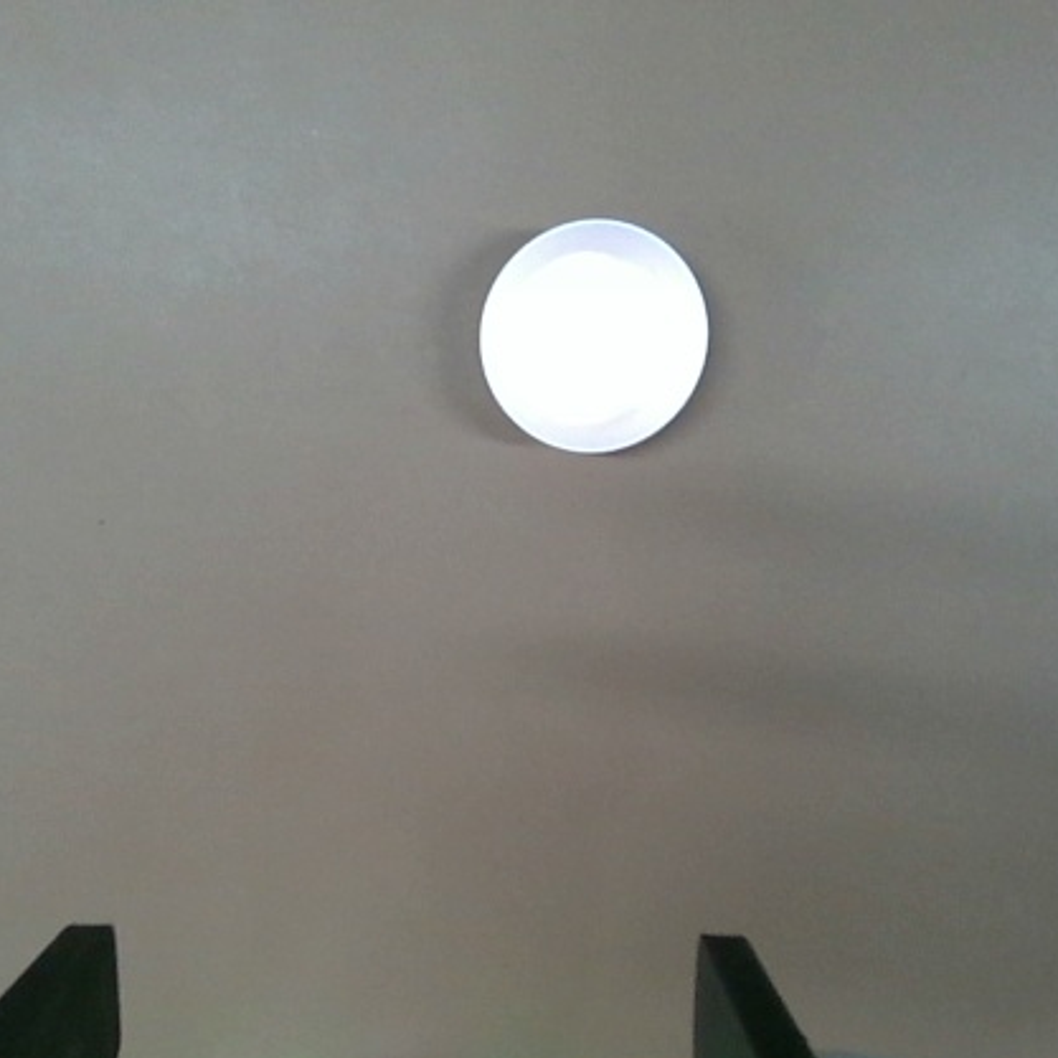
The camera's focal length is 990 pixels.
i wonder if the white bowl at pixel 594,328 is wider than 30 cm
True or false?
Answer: False.
